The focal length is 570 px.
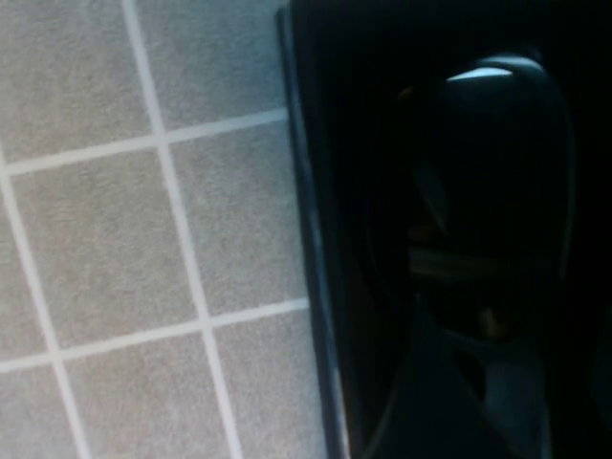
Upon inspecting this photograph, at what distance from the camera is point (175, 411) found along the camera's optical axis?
153mm

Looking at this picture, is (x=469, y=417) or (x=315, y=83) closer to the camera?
(x=469, y=417)

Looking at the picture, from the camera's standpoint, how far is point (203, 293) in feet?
0.483

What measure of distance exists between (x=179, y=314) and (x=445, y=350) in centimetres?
7.7

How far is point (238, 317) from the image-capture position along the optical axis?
149 mm

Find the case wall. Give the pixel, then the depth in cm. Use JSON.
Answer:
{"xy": [308, 240], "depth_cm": 14.6}

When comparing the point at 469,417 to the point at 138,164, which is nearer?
the point at 469,417

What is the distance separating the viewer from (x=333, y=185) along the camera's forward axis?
0.140m

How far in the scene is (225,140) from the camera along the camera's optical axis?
141mm

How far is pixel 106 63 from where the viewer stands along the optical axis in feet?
0.448

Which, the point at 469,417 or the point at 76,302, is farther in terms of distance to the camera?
the point at 76,302

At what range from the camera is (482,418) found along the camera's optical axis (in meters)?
0.073

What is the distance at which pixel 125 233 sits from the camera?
14.4 cm

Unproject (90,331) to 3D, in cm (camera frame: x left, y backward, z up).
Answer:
(5.3, -14.8, -2.4)

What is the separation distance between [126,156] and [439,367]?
0.091 m

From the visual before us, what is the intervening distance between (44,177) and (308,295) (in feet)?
0.233

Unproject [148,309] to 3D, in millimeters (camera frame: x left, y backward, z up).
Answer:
(38, -148, -19)

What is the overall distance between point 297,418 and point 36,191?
88mm

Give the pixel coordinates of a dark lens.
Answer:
[490, 163]
